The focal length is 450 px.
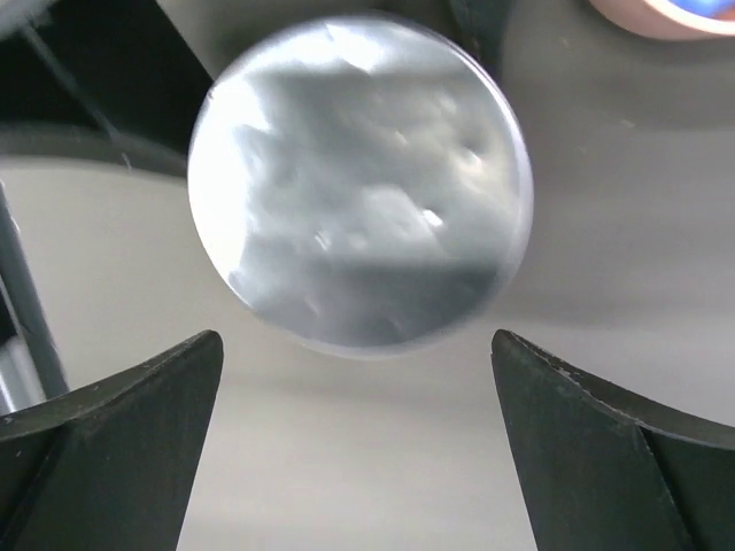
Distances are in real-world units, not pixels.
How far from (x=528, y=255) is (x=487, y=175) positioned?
0.08 meters

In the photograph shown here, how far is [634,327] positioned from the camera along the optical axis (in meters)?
0.18

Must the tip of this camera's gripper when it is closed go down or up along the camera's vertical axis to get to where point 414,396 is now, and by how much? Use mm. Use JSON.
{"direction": "down", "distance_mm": 34}

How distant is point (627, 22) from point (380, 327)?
0.354ft

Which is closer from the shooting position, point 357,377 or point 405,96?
point 405,96

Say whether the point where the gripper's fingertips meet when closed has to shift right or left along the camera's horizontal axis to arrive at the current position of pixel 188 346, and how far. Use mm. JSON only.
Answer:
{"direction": "left", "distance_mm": 46}

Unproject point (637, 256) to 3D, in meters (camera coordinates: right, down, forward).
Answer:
(0.100, -0.008, 0.165)

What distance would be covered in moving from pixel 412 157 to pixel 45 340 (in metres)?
0.23

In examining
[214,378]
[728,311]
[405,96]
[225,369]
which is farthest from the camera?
[225,369]

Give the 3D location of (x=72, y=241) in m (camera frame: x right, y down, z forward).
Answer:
(-0.136, -0.017, 0.206)

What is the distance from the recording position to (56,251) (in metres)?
0.21

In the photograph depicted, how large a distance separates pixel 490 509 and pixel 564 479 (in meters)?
0.15

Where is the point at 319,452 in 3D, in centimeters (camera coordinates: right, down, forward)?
(-2.5, 9.0, 23.4)

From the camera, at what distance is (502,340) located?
14.6 centimetres

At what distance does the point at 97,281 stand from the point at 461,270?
18.4 cm

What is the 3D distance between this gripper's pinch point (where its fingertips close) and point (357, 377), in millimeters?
66

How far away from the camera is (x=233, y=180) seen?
109 millimetres

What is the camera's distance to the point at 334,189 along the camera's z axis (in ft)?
0.35

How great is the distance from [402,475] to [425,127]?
7.42 inches

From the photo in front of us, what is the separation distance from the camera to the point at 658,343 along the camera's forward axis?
177 millimetres

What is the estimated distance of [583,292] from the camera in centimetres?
17.4

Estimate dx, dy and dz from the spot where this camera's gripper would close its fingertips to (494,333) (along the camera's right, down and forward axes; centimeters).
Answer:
(5.7, 0.2, 3.9)

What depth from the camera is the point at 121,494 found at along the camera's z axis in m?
0.09

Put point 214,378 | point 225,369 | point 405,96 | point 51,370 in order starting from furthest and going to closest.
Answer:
point 51,370, point 225,369, point 214,378, point 405,96

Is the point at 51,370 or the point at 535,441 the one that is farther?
the point at 51,370

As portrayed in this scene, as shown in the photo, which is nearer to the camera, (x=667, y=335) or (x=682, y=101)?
(x=682, y=101)

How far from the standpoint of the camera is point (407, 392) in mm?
208
